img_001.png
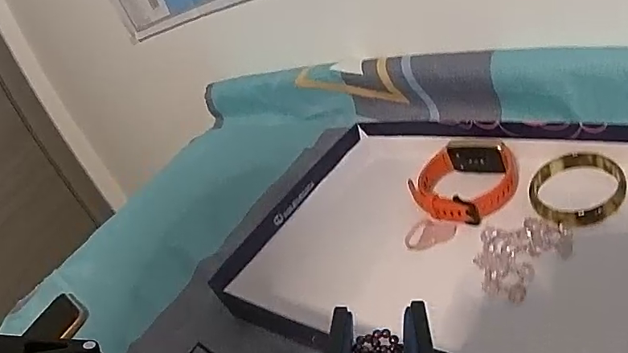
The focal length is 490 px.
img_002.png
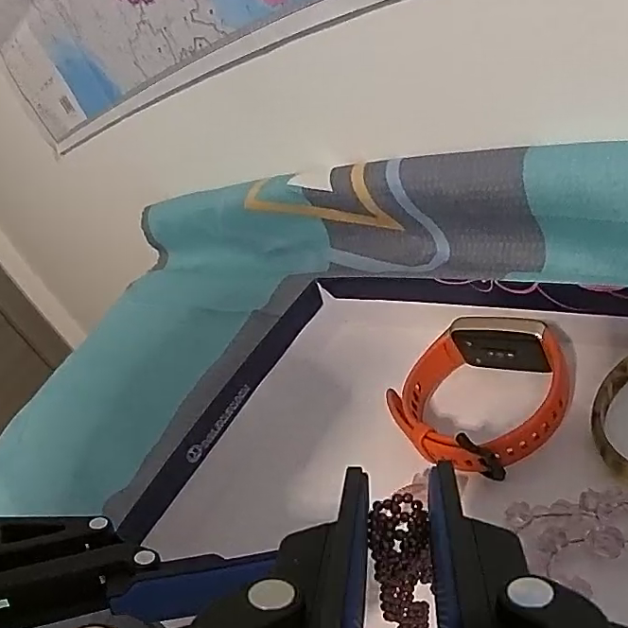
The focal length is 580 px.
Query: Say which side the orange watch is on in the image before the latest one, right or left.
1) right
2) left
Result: 1
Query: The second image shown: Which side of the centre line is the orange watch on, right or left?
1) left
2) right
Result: 2
